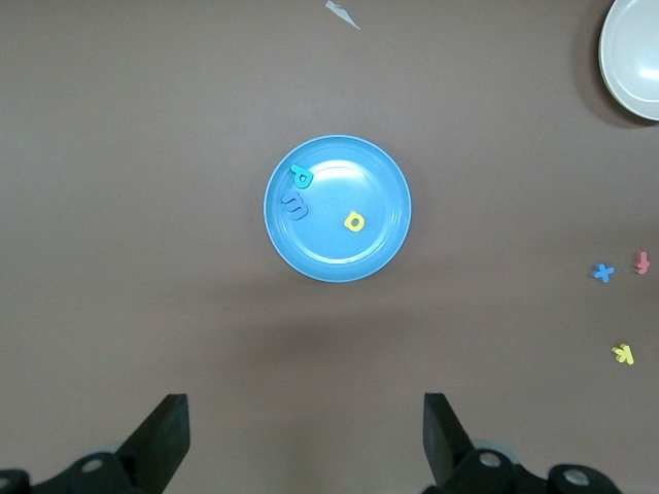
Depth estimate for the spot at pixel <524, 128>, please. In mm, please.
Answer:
Looks like 550mm.
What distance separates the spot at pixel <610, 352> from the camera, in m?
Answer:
I'd estimate 0.604m.
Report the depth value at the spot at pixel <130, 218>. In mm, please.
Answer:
Close to 550mm.
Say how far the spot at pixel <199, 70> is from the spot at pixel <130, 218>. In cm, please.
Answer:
About 22.2cm, straight-line.
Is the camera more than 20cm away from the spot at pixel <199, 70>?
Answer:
yes
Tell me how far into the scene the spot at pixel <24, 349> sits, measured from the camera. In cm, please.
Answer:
It's about 57.2cm away.
